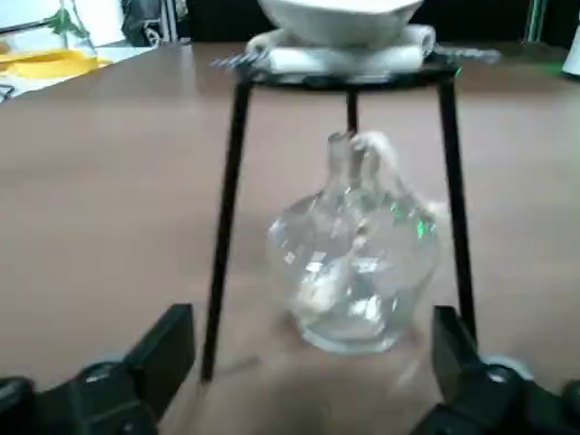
* **gripper move to the clay triangle located at (410, 56) (L/R, U/D, F/B):** Right: 1.2 in / up: 3.5 in / back: 0.3 in.
* **fingertip move to the alcohol lamp located at (355, 263):** Right: 0.6 in / up: 0.5 in / forward: 0.8 in.
